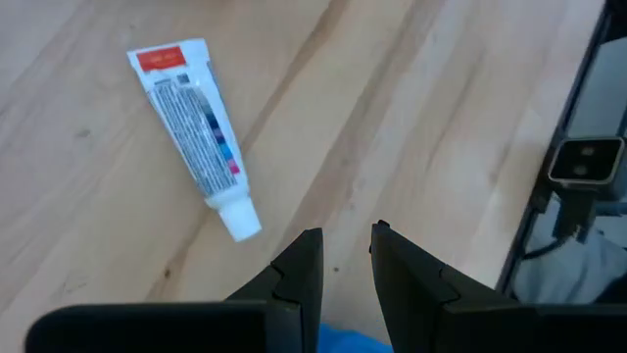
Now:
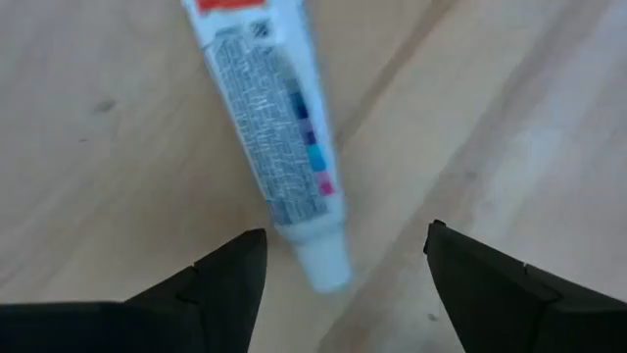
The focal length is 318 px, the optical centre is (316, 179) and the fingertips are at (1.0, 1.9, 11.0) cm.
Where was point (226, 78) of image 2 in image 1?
[164, 108]
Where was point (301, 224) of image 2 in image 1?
[220, 193]
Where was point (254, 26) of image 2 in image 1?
[179, 77]
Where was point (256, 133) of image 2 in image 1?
[186, 139]
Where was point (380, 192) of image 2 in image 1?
[281, 177]
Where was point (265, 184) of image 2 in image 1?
[195, 170]
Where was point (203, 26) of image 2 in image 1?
[146, 80]
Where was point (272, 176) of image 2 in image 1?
[199, 164]
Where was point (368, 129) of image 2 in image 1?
[266, 138]
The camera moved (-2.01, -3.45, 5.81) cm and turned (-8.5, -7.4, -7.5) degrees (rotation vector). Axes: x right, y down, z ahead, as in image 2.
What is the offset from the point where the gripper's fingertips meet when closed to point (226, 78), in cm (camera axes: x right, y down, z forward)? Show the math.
Match in image 1: (164, 108)
Lens distortion: small
Corrected for the turn = (164, 108) rotated by (8.5, 7.4, 7.5) degrees = (219, 45)
Shift in y = 45 − 78 = -33 px
Pixels from centre = 45 − 179 = -134 px
Depth = (focal length × move down − pixels from centre × move ahead) ÷ shift = (318 × (-3.45) − (-134) × 5.81) ÷ (-33) = (-1097.1 − (-778.54)) ÷ (-33) = -318.56 ÷ (-33) = 9.7 cm
Right of the camera = (x − centre x) × depth ÷ focal length = (226 − 316) × 9.7 ÷ 318 = -2.7 cm
Down from the camera = (y − centre y) × depth ÷ focal length = (78 − 179) × 9.7 ÷ 318 = -3.1 cm
Offset = (right, down, depth) − fingertips = (-2.7, -3.1, 9.7) − (1.0, 1.9, 11.0) = (-3.7, -5.0, -1.3) cm
Is that point where the fingertips would close? no
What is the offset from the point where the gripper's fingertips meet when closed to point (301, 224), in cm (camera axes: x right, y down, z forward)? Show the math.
Match in image 1: (220, 193)
Lens distortion: small
Corrected for the turn = (220, 193) rotated by (8.5, 7.4, 7.5) degrees = (265, 136)
Shift in y = 136 − 224 = -88 px
Pixels from centre = 136 − 179 = -43 px
Depth = (focal length × move down − pixels from centre × move ahead) ÷ shift = (318 × (-3.45) − (-43) × 5.81) ÷ (-88) = (-1097.1 − (-249.83)) ÷ (-88) = -847.27 ÷ (-88) = 9.6 cm
Right of the camera = (x − centre x) × depth ÷ focal length = (301 − 316) × 9.6 ÷ 318 = -0.5 cm
Down from the camera = (y − centre y) × depth ÷ focal length = (224 − 179) × 9.6 ÷ 318 = 1.4 cm
Offset = (right, down, depth) − fingertips = (-0.5, 1.4, 9.6) − (1.0, 1.9, 11.0) = (-1.5, -0.5, -1.4) cm
Is that point where the fingertips would close? yes
